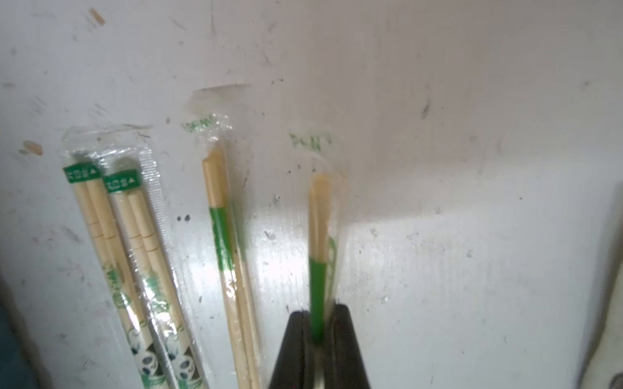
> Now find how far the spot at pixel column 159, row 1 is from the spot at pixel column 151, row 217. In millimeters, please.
78 millimeters.
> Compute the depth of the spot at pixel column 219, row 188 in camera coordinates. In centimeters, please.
11.1 centimeters.
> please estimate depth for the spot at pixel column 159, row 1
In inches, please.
3.7 inches.
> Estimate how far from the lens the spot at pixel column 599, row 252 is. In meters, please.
0.139 meters.
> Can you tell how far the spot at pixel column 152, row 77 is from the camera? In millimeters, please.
100 millimeters.
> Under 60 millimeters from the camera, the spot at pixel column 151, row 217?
No.
